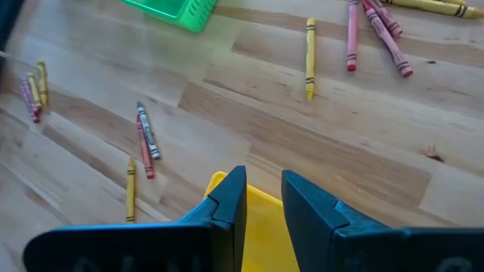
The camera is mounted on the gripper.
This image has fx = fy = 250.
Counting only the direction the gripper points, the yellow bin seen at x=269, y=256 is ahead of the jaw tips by 9.7 cm.
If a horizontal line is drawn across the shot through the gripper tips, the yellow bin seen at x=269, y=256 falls below it.
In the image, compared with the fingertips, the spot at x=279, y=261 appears lower.
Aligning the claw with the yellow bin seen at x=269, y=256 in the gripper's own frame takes 1.3 cm right and 15.0 cm down.
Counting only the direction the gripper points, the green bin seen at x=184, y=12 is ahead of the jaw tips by 21.1 cm.
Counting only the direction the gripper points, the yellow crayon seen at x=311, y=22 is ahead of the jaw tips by 20.5 cm.
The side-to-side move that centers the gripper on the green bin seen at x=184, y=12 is 8.2 cm left.
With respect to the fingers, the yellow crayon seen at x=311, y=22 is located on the right.
